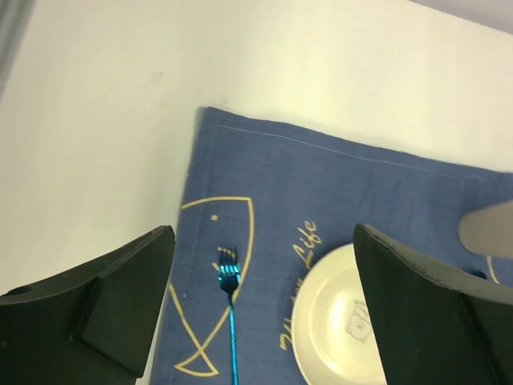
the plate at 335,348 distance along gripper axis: 19 mm
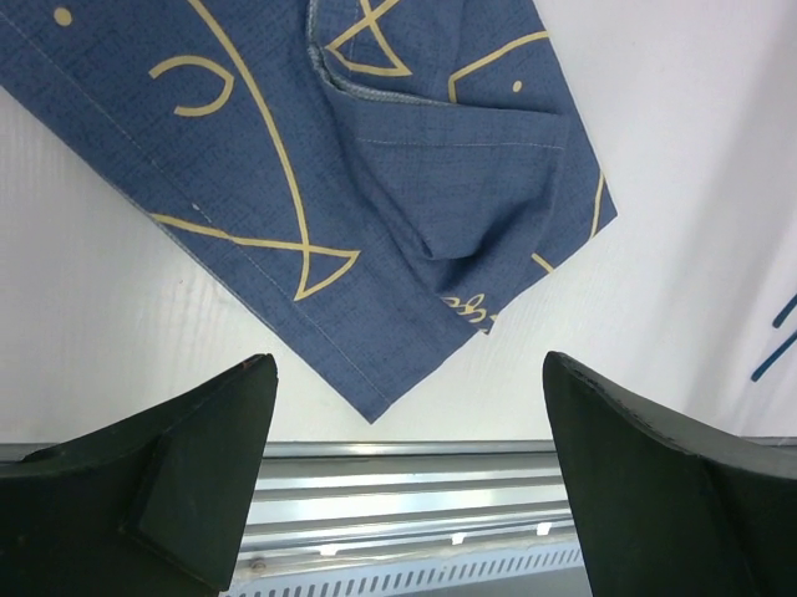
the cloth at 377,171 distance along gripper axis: 137 mm
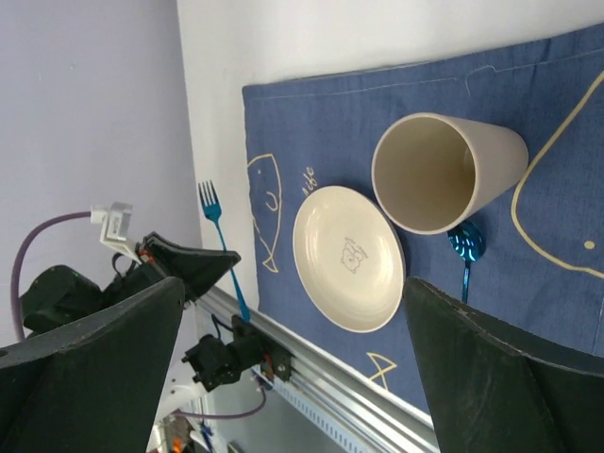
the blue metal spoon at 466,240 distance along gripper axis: 144 mm
